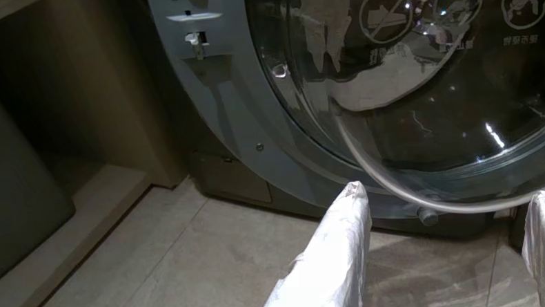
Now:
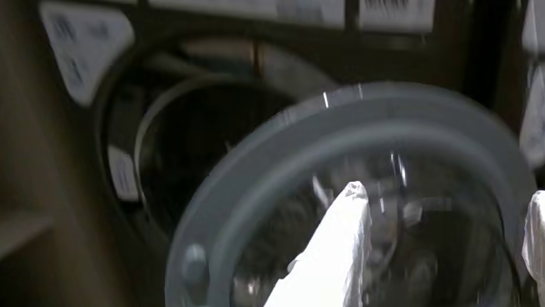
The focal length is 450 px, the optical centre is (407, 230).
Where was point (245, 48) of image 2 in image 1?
out of view
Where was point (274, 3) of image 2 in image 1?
out of view
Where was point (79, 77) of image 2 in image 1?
out of view
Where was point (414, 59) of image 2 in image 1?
out of view
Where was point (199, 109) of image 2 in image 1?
out of view
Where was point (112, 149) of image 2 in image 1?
out of view
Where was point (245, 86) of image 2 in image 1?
out of view
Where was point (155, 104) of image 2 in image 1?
out of view
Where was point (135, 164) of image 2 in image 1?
out of view
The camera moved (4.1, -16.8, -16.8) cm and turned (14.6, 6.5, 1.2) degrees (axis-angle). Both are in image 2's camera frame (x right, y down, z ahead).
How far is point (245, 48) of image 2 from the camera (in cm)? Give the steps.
Match in image 1: out of view, so can't triangulate
Depth by eye ≈ 63.7 cm
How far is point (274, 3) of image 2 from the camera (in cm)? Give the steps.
Match in image 1: out of view, so can't triangulate
Depth by eye ≈ 59.7 cm
